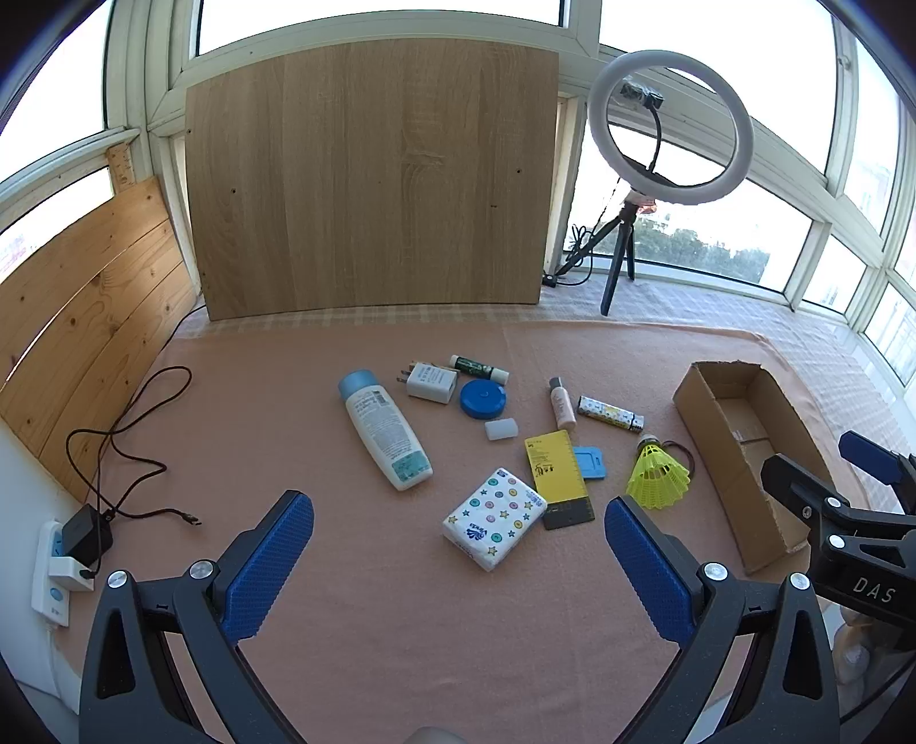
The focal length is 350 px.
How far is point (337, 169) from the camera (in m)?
0.39
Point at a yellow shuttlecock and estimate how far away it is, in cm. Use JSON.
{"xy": [659, 479], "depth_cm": 28.5}
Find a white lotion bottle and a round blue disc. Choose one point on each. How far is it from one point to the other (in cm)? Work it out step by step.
White lotion bottle: at (383, 427), depth ≈ 32.4 cm
Round blue disc: at (481, 396), depth ≈ 37.8 cm
Gap in the image plane ≈ 9.9 cm
Depth gap = 37.8 - 32.4 = 5.4 cm
Straight-line distance = √(gap in the image plane² + depth gap²) = √(9.9² + 5.4²) = 11.3 cm
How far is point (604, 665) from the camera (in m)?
0.20
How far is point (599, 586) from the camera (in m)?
0.25
